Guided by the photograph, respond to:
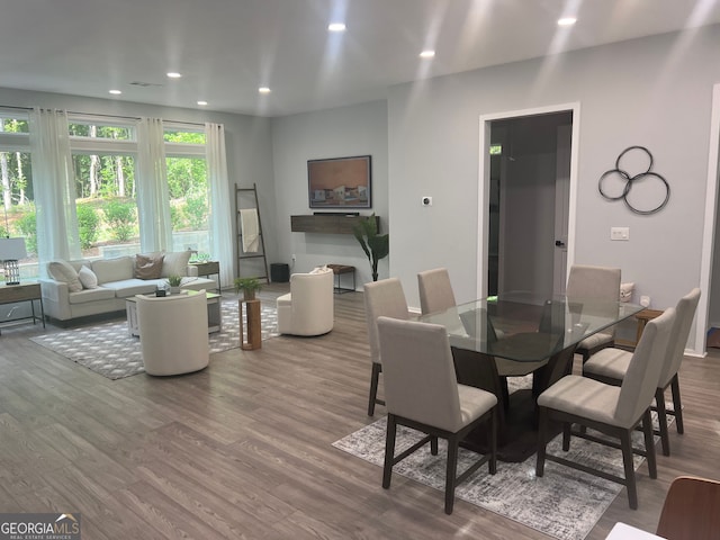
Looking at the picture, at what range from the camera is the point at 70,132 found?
6.95 meters

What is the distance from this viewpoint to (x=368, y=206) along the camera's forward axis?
794 cm

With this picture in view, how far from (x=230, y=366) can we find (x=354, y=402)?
1.46 meters

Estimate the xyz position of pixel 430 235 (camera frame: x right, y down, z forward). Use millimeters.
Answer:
(848, -414, 6289)

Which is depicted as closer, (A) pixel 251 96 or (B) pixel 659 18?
(B) pixel 659 18

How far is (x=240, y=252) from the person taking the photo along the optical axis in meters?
9.02

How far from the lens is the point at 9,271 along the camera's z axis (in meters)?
6.29

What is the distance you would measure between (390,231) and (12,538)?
5080 millimetres

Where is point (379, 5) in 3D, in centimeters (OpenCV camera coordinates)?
(14, -186, 367)

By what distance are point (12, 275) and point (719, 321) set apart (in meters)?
7.95

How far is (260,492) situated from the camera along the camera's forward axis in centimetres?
268

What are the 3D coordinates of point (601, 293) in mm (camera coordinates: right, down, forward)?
(1868, 179, 4035)

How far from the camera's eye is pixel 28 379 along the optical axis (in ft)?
14.6

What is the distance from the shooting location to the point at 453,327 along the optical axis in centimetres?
311

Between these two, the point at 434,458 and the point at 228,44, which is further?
the point at 228,44

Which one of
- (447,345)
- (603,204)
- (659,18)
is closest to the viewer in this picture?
(447,345)

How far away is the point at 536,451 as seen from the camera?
3000 mm

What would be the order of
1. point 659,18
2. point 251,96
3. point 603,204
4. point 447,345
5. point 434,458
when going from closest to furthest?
point 447,345, point 434,458, point 659,18, point 603,204, point 251,96

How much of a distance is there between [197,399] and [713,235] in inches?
178

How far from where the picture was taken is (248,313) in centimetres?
511

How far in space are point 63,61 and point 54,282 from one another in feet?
8.43

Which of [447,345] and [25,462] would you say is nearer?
[447,345]

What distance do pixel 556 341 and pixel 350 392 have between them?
1.76 meters
